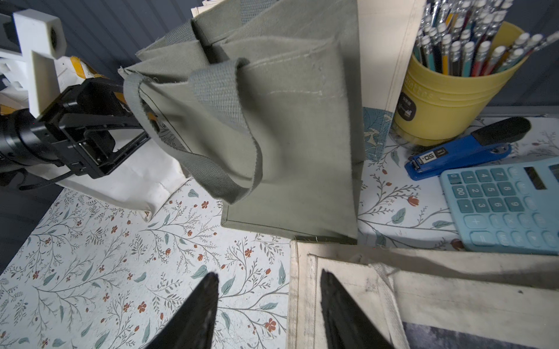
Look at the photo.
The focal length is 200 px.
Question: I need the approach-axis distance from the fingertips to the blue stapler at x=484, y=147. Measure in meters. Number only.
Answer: 0.221

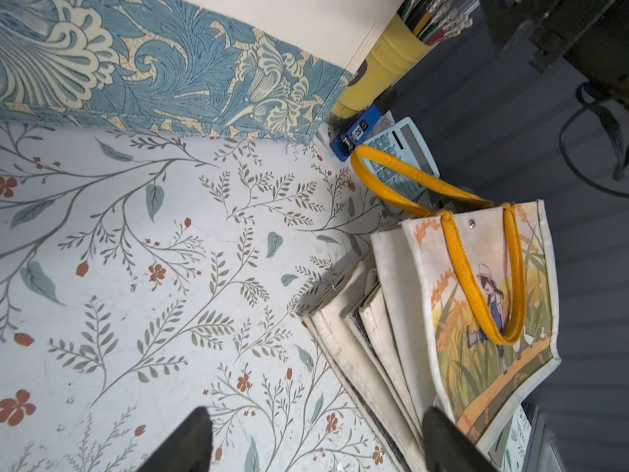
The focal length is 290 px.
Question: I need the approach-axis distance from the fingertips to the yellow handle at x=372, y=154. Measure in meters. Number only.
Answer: 0.343

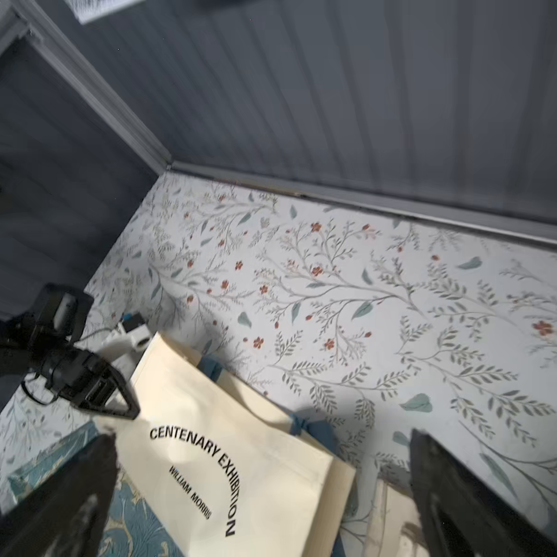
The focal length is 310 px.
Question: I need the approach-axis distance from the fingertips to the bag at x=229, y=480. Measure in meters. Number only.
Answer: 0.144

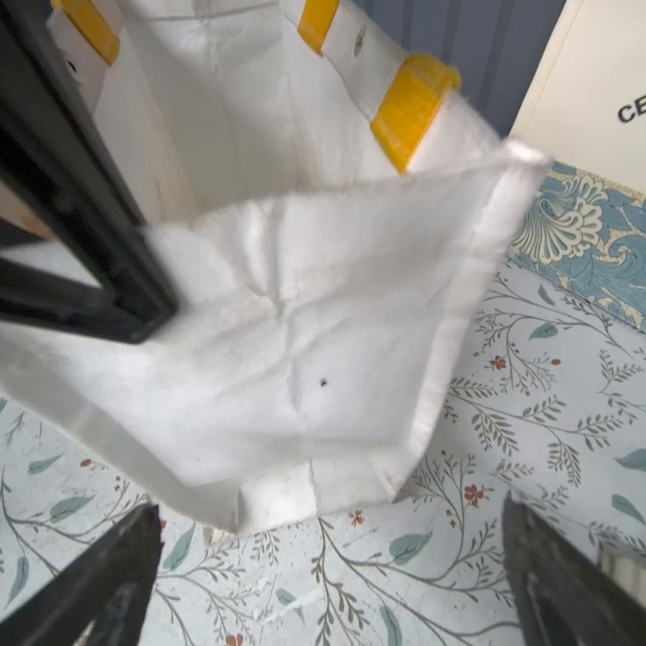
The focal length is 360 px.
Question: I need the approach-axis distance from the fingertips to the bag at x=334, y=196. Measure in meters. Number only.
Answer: 0.028

